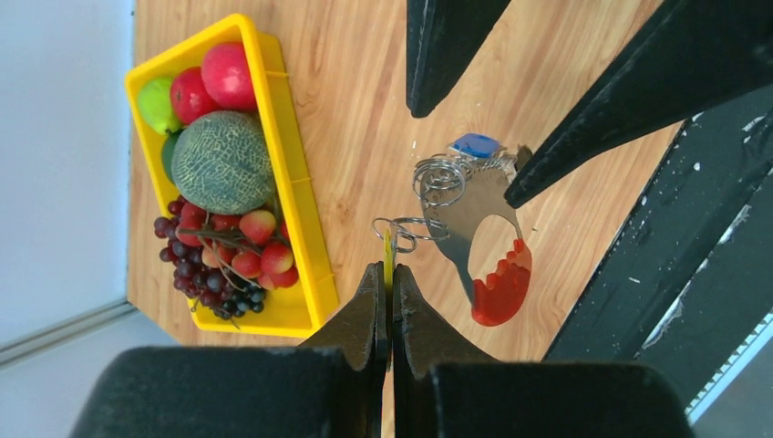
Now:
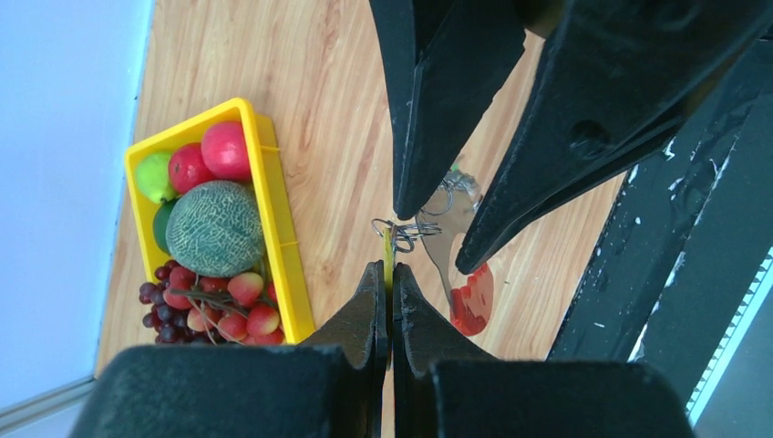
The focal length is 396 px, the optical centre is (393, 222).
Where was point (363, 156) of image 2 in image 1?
[379, 83]
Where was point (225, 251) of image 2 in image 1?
[233, 189]
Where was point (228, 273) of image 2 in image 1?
[238, 211]
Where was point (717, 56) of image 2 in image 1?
moved
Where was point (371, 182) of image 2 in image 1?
[388, 113]
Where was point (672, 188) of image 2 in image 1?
[747, 128]
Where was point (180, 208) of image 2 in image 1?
[183, 142]
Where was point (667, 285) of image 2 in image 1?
[721, 241]
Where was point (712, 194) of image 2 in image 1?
out of view
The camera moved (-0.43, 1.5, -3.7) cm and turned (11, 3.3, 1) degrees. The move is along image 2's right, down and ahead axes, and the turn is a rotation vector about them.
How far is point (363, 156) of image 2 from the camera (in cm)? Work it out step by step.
In image 1: (379, 83)
Lens distortion: small
With the camera's turn undone = (379, 83) rotated by (-11, -3.3, -1) degrees = (356, 164)
Shift in y = 164 − 156 = 8 px, too small to triangulate
Depth ≈ 47.6 cm
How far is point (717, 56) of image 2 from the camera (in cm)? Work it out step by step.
In image 1: it moved, so can't triangulate
Depth ≈ 5.1 cm
